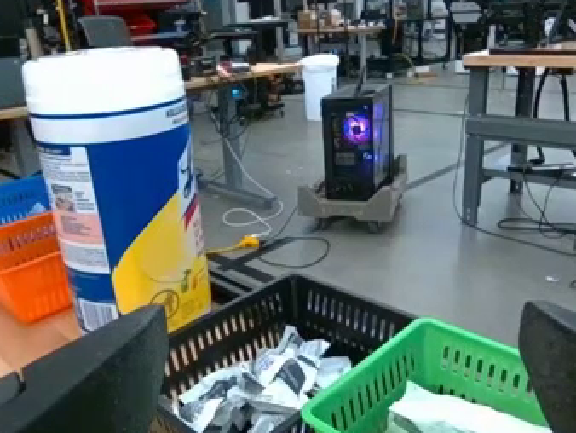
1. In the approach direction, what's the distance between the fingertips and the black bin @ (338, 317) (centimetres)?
Roughly 23.6 centimetres.
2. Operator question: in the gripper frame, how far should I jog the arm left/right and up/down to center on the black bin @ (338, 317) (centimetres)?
Right by 2.1 centimetres and down by 13.3 centimetres.
